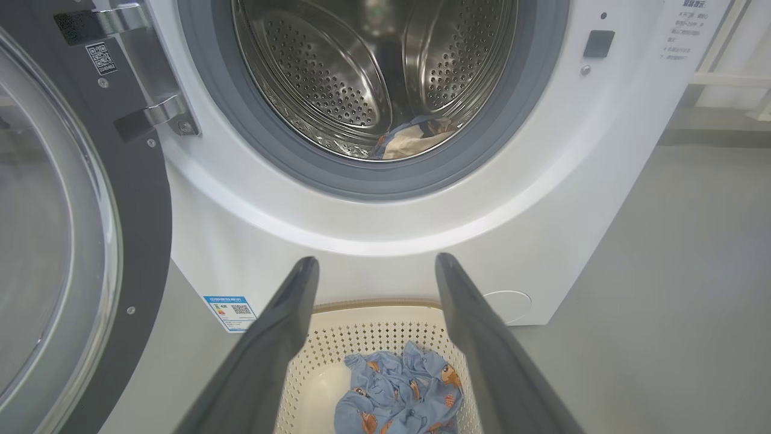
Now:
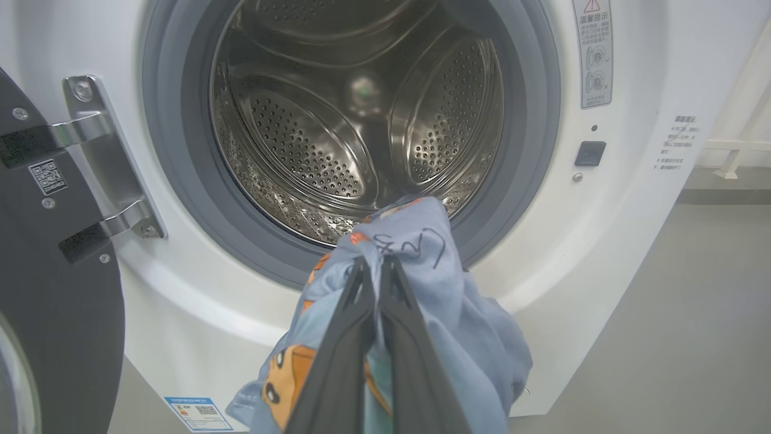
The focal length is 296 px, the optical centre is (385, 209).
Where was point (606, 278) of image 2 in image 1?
[609, 177]
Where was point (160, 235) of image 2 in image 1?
[195, 132]
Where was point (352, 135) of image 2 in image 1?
[367, 57]
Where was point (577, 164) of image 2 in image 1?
[585, 55]
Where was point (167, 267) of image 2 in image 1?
[202, 166]
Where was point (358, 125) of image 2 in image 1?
[372, 46]
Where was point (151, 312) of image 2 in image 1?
[191, 208]
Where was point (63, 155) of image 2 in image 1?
[111, 40]
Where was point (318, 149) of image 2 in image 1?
[332, 75]
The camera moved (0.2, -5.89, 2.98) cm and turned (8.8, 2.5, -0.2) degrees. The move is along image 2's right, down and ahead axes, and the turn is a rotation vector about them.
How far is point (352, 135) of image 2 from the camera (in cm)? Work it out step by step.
In image 1: (367, 57)
Lens distortion: small
Corrected for the turn = (367, 57) rotated by (-8.8, -2.5, 0.2) degrees = (356, 110)
Disparity in y = 110 − 135 = -25 px
Pixels from centre = 110 − 209 = -99 px
Depth = (focal length × move down − pixels from centre × move ahead) / disparity = (296 × (-5.89) − (-99) × 2.98) / (-25) = (-1743.44 − (-295.02)) / (-25) = -1448.42 / (-25) = 57.9 cm
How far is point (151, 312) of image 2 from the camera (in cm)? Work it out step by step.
In image 1: (191, 208)
Lens distortion: too large to triangulate
Estimated depth ≈ 29.7 cm
